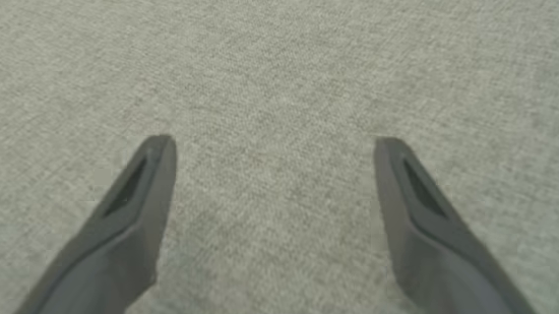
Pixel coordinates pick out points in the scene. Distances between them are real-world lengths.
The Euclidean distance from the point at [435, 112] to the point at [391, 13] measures 2.0 inches.
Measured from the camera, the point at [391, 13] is 6.5 inches away.
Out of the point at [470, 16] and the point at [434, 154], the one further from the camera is the point at [470, 16].
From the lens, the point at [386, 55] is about 5.8 inches away.
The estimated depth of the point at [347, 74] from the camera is 5.7 inches.
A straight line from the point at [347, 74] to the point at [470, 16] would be 1.9 inches long.
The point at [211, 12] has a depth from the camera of 7.1 inches.
